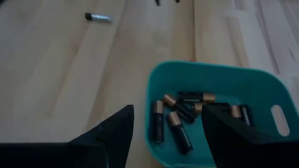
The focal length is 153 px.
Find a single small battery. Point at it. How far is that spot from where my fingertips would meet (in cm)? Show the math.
Where the fingertips would meet: pixel (165, 111), depth ≈ 10.9 cm
Single small battery: pixel (98, 17), depth ≈ 25.9 cm
Ahead = object depth − fingertip depth = 25.9 − 10.9 = 15.0 cm
Right of the fingertips ≈ -10.1 cm
Down from the fingertips ≈ -13.3 cm
Straight-line distance = √(ahead² + right² + down²) = √(15.0² + (-10.1)² + (-13.3)²) = 22.4 cm
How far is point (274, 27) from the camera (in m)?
0.31
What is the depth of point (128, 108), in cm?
10.0
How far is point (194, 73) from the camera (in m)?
0.18
